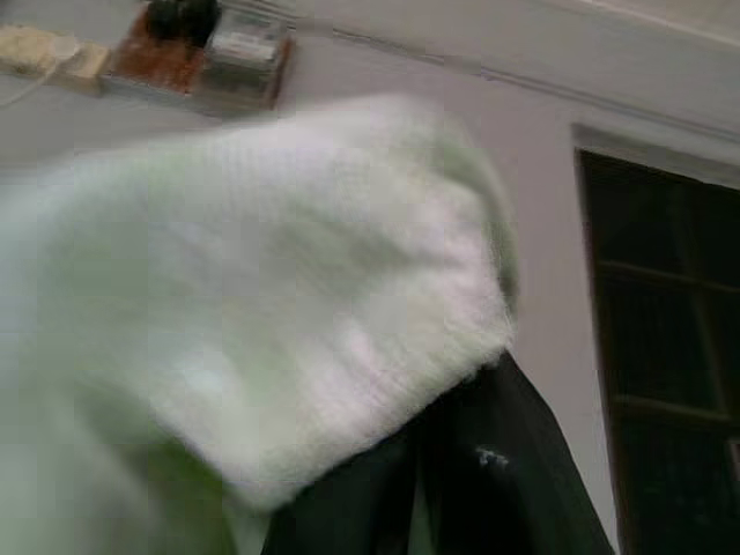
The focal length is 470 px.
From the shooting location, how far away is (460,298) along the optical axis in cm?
6.5

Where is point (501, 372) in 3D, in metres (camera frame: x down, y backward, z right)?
(0.014, -0.063, 0.018)

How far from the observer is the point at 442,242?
0.222ft

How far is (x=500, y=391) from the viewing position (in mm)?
61

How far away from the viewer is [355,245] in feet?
0.216

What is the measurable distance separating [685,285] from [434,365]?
964 mm

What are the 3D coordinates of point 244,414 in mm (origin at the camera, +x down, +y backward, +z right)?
(19, -62, -17)

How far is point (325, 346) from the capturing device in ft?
0.209

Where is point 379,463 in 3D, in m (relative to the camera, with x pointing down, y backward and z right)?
(0.024, -0.058, 0.001)

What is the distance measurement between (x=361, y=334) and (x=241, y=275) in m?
0.019

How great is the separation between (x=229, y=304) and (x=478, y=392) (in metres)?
0.036

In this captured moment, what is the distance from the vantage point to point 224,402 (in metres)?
0.064

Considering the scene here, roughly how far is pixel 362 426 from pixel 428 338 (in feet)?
0.046

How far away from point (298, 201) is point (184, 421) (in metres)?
0.034

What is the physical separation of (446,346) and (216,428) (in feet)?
0.107

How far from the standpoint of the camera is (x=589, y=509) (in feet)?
0.188

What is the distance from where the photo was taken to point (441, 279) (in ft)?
0.215

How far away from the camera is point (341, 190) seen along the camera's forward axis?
67mm
